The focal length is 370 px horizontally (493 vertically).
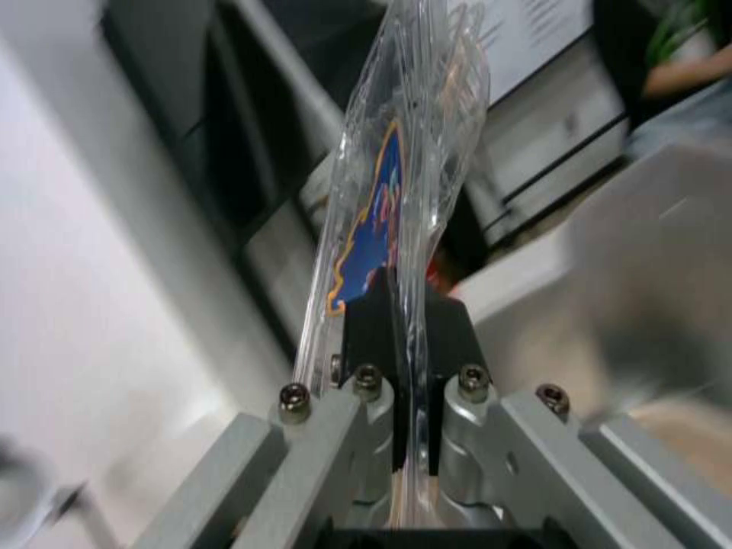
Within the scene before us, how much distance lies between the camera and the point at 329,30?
1.079 meters

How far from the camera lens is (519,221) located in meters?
2.500

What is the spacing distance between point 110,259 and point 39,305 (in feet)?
0.555

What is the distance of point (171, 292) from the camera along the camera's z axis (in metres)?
0.761

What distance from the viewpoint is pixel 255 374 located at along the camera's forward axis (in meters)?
0.918

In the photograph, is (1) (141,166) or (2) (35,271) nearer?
(2) (35,271)

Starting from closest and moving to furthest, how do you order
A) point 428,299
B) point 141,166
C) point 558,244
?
point 428,299 < point 558,244 < point 141,166

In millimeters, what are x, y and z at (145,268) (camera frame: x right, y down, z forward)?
(-433, -11, 720)

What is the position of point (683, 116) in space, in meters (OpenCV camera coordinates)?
(1.148, -0.433, 1.299)

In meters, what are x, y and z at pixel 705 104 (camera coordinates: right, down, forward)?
(1.196, -0.454, 1.266)

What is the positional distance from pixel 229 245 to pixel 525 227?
2.170 meters

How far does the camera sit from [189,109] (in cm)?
84.7

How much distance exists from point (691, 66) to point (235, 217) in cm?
164.6

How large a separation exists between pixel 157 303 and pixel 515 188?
2.295m

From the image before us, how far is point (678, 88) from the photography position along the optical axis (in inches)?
53.03

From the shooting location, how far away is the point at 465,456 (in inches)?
3.51

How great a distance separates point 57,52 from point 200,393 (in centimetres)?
57.1

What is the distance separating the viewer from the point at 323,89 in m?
1.053

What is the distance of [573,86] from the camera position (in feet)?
7.446

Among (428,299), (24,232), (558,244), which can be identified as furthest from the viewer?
(24,232)

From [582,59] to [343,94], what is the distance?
188.7cm

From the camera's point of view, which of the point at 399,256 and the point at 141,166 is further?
the point at 141,166
